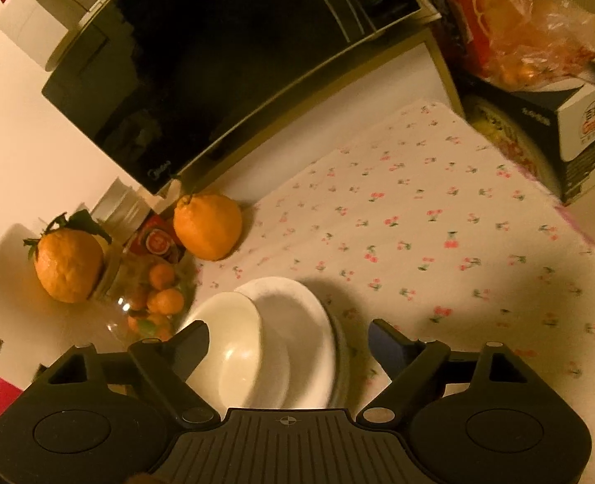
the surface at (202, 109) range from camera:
13 in
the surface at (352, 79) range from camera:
15 in
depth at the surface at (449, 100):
16 in
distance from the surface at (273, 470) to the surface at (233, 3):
14 in
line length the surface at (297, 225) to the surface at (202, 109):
7 in
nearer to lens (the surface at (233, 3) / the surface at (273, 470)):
the surface at (273, 470)
